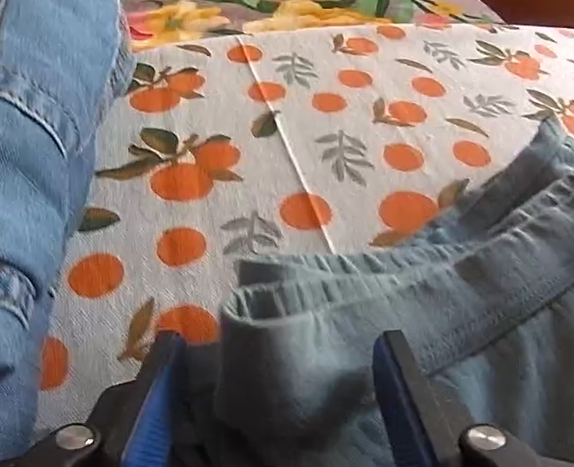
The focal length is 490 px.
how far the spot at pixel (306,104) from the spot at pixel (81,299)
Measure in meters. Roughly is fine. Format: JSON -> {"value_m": 0.15}
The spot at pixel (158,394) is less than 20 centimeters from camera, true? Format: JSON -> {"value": true}
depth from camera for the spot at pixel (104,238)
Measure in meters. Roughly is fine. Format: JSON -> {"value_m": 0.18}
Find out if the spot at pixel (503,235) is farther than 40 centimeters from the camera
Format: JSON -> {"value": false}
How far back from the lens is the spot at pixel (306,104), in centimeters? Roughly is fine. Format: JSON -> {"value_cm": 25}
